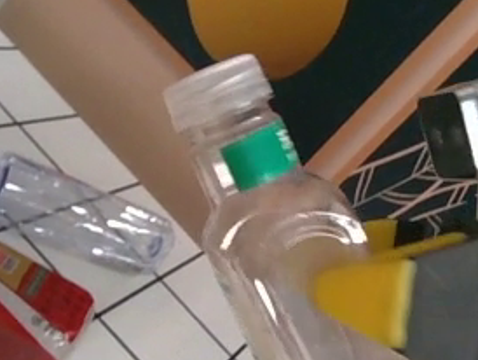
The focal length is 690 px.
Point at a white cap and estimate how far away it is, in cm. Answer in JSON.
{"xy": [227, 86], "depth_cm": 26.5}
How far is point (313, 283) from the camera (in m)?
0.271
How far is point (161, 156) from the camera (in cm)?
78.4
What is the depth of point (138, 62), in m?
0.766
